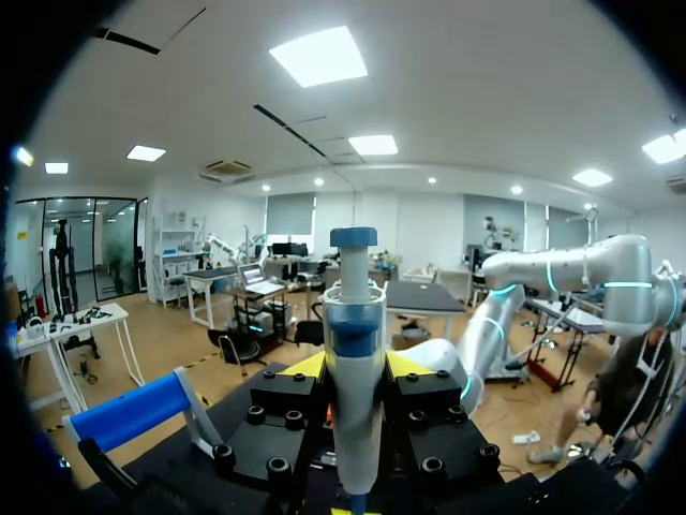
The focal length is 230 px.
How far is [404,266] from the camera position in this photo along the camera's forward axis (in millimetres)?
5190

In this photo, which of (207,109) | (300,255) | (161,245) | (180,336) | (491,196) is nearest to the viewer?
(207,109)

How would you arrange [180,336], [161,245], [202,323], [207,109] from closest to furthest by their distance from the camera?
[207,109], [180,336], [202,323], [161,245]

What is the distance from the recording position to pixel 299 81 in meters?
1.351

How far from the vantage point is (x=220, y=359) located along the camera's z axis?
1998mm

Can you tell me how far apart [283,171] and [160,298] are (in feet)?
12.053

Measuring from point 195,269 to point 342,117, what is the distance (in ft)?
13.785

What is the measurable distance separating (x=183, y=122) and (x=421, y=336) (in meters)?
3.633

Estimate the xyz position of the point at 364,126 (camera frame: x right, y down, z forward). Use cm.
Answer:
(13.2, -168.7, 232.4)

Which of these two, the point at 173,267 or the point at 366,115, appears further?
the point at 173,267

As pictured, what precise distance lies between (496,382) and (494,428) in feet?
2.214

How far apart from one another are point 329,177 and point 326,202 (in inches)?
49.05

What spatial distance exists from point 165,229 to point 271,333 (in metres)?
3.365

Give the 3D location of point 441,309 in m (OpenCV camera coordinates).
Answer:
(0.693, 0.327, 1.698)

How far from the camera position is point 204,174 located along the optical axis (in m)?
3.601

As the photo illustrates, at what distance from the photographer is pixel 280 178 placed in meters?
4.217

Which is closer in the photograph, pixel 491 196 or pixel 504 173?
pixel 504 173

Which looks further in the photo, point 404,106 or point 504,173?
point 504,173

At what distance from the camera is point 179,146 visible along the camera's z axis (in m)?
2.196

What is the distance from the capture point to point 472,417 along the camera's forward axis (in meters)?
1.290

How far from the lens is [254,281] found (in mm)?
2230

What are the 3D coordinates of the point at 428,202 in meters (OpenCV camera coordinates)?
(1.728, -1.534, 4.947)

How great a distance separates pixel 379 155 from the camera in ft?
10.674
